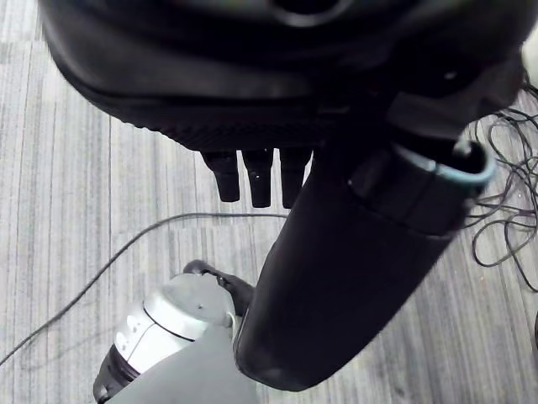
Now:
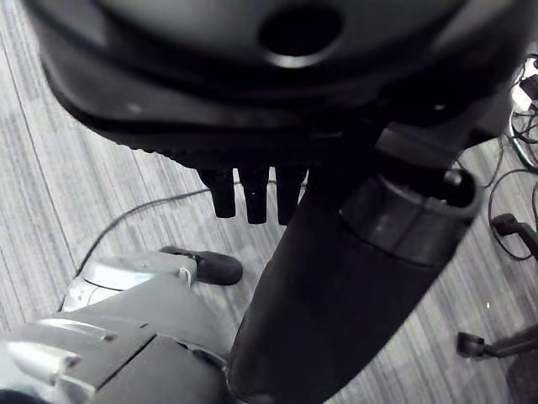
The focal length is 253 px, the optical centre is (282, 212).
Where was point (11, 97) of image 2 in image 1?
hidden
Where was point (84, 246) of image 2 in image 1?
[124, 238]
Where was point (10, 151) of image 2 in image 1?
[88, 133]
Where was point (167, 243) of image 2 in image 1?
[199, 257]
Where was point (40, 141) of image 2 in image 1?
[117, 133]
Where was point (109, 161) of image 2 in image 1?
[171, 165]
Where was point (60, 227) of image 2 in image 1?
[109, 214]
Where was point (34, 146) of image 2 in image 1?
[110, 135]
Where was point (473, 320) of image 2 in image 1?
out of view
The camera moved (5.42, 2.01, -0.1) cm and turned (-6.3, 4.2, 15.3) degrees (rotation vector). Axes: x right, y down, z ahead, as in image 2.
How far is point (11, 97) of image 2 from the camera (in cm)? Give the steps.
Match in image 1: hidden, so can't triangulate
Estimated depth ≈ 54.2 cm
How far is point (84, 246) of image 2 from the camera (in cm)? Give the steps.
Match in image 1: (124, 238)
Lens distortion: small
Without the rotation = (124, 238) rotated by (6.3, -4.2, -15.3) degrees = (109, 256)
Disparity in x = 109 - 84 = 25 px
Pixels from centre = 109 - 282 = -173 px
Depth = (focal length × move right - pixels from centre × move ahead) / disparity = (253 × 5.42 - (-173) × (-0.1)) / 25 = (1371.26 - 17.3) / 25 = 1353.96 / 25 = 54.2 cm
